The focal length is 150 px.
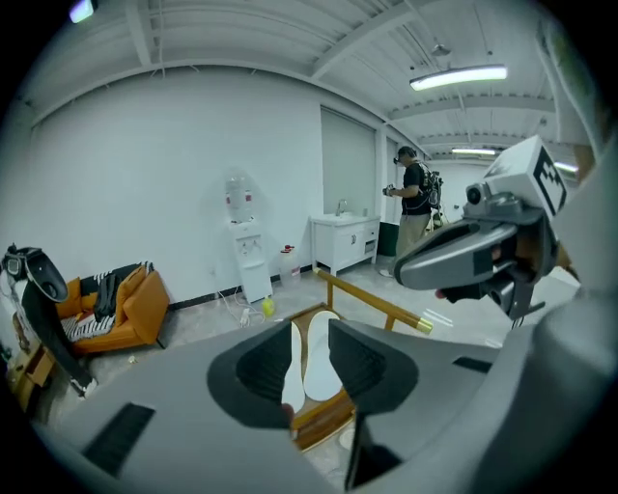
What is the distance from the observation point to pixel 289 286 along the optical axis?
177.9 centimetres

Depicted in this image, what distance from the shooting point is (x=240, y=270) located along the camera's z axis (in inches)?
52.38

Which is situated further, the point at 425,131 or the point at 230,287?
the point at 425,131

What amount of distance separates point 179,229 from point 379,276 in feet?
8.094

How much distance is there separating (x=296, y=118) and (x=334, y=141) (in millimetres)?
706

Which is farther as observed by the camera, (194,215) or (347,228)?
(347,228)

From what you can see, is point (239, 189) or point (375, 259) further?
point (375, 259)

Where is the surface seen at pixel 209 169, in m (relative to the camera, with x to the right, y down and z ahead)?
(-0.993, -0.782, 1.165)

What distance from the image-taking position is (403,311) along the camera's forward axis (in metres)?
0.288

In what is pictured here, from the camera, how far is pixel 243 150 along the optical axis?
4.213ft

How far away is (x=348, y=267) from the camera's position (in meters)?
2.201

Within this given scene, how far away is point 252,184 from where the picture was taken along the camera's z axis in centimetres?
143.5

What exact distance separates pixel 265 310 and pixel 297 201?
4.307ft

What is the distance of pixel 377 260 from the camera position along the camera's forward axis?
2369 millimetres

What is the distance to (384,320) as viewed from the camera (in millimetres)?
1177

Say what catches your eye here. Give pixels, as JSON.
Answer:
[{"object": "person", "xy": [415, 204]}]

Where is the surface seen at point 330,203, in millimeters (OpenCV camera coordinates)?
(317, -693, 2152)

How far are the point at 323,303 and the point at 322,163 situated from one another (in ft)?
6.242
